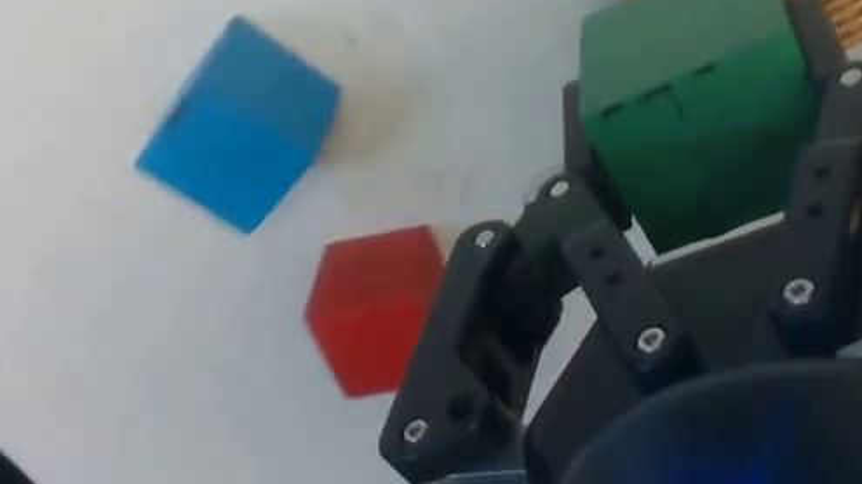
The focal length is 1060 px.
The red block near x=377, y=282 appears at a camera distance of 17.3 inches.
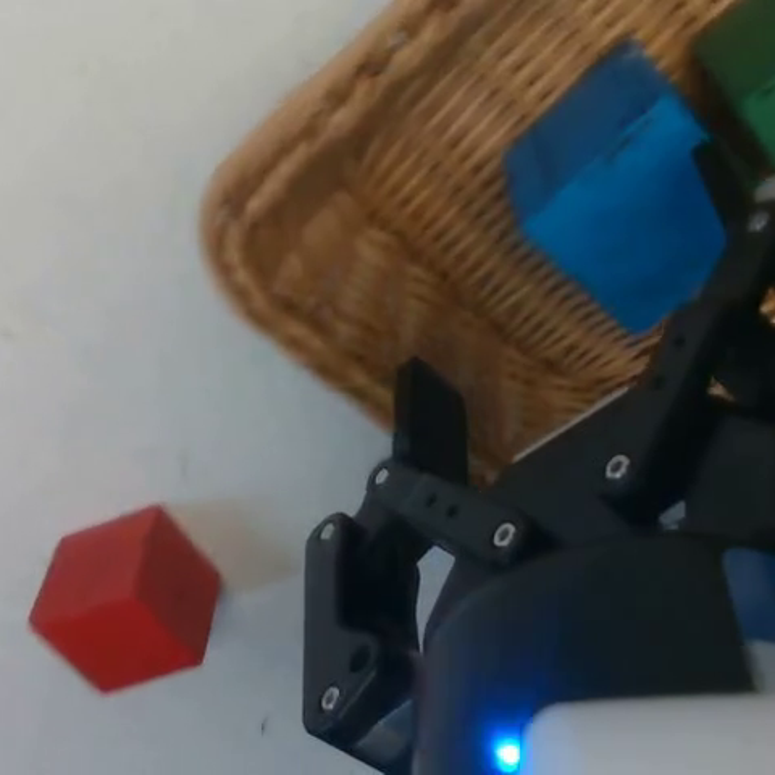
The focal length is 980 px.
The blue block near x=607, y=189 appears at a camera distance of 9.7 inches.
